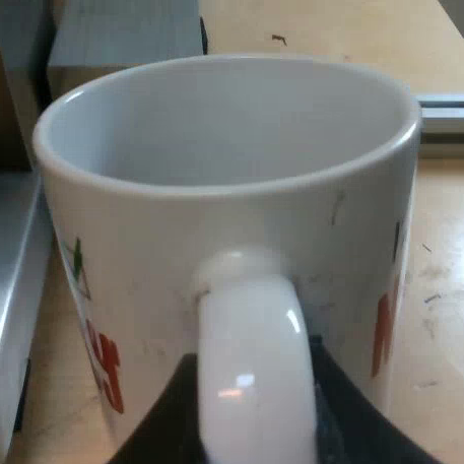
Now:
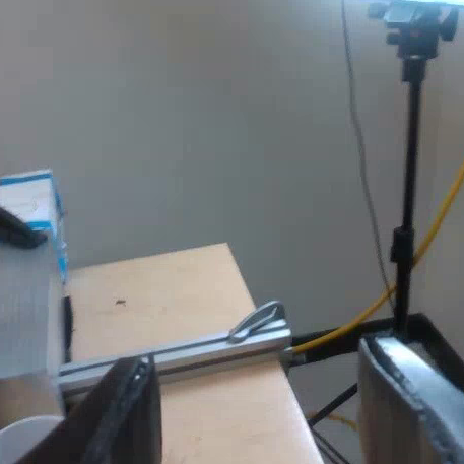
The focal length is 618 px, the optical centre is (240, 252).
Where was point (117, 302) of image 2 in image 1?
[273, 37]
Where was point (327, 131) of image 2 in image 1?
out of view
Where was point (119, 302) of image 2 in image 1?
[276, 37]
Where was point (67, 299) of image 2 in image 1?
[201, 20]
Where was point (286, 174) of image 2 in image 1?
out of view
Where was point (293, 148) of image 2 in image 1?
out of view
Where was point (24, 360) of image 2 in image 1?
[162, 50]
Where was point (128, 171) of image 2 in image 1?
out of view
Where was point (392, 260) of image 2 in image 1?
out of view
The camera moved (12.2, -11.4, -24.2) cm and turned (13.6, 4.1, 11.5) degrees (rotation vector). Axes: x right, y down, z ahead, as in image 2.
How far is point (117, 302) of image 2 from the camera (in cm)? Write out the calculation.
Match in image 1: (273, 37)
Lens distortion: small
Without the rotation = (273, 37) rotated by (-13.6, -4.1, -11.5) degrees = (201, 193)
Shift in y = 193 - 302 = -109 px
Pixels from centre = 193 - 252 = -59 px
Depth = (focal length * move down - pixels from centre * move ahead) / shift = (618 * (-11.4) - (-59) * (-24.2)) / (-109) = (-7045.2 - 1427.8) / (-109) = -8473 / (-109) = 77.7 cm
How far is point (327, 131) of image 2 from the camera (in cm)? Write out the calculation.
Match in image 1: out of view, so can't triangulate
Depth by eye ~ 151.5 cm
